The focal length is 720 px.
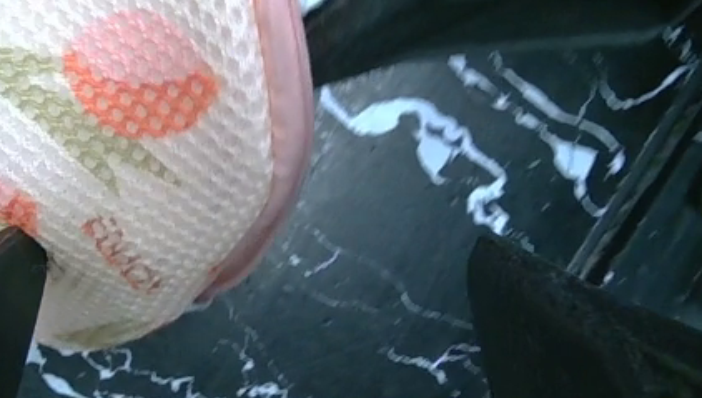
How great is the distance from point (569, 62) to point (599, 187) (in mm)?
54

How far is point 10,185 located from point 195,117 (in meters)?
0.040

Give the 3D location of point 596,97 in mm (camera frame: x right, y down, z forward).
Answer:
(100, -42, 308)

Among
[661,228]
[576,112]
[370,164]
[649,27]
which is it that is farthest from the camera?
[661,228]

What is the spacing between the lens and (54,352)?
0.257 metres

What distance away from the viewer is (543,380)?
112 millimetres

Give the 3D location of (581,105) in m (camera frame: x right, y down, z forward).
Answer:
(0.093, -0.039, 0.306)

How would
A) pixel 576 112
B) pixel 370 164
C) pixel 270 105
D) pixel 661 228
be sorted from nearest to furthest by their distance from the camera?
1. pixel 270 105
2. pixel 370 164
3. pixel 576 112
4. pixel 661 228

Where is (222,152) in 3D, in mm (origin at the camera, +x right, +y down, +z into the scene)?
(-22, -8, 117)

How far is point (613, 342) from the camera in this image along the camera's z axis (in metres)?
0.091

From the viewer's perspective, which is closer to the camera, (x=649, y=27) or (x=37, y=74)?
(x=37, y=74)

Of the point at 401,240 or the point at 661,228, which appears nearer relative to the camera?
the point at 401,240

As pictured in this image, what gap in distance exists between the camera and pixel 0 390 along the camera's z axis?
4.71 inches

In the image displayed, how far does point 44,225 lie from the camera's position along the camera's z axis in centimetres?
13.0

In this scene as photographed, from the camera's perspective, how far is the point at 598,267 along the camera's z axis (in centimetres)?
32.2

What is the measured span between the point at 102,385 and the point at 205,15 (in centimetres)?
19.5

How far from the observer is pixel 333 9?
12.0 centimetres

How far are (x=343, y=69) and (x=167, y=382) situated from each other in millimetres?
182

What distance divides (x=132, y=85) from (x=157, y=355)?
175 mm

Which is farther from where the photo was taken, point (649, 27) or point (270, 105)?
point (649, 27)

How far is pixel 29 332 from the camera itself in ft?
0.443

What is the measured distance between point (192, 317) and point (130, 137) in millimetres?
163

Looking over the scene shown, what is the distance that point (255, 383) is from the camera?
282 millimetres
